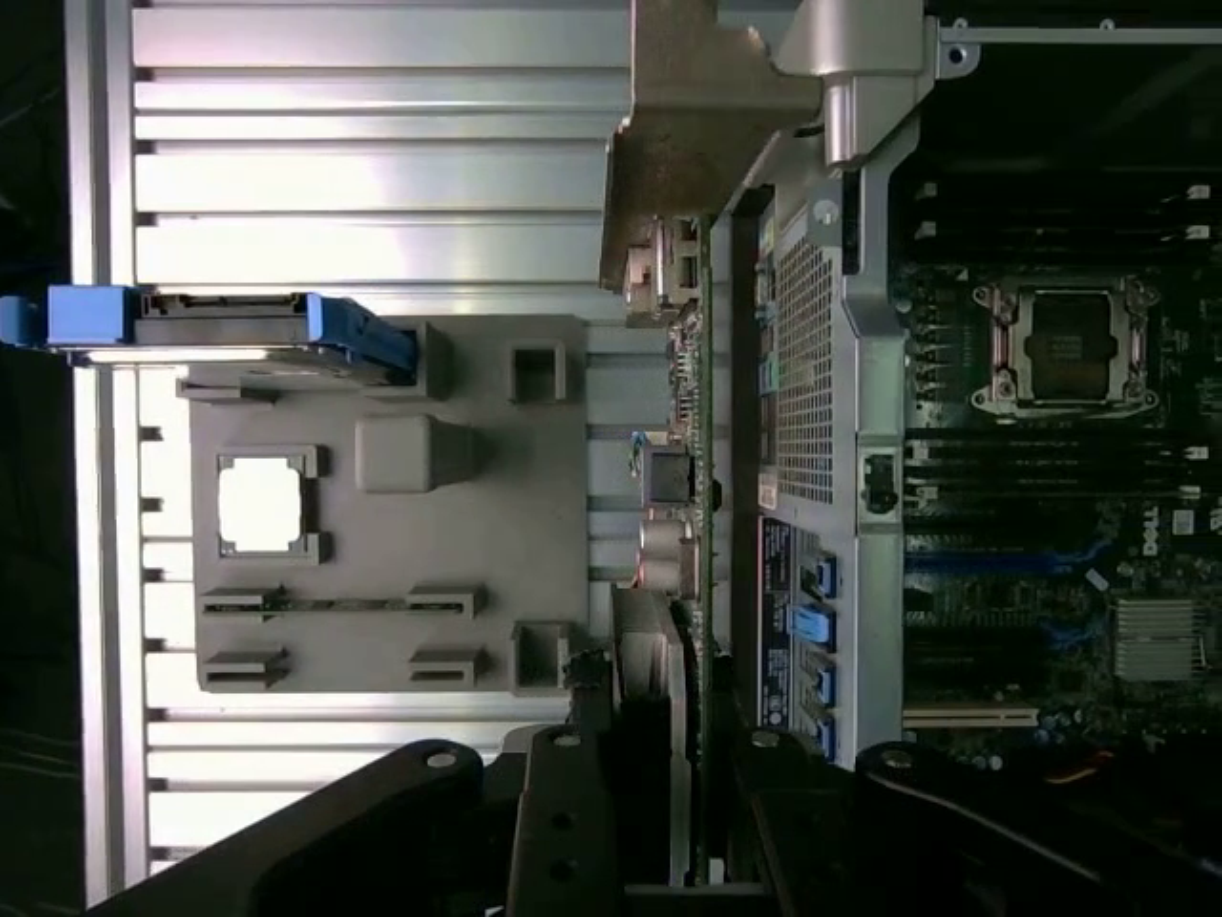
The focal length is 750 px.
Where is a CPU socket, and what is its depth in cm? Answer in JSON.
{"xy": [1072, 339], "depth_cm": 39.7}
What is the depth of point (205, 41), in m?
0.41
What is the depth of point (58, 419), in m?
1.25
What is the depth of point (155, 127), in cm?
41.6
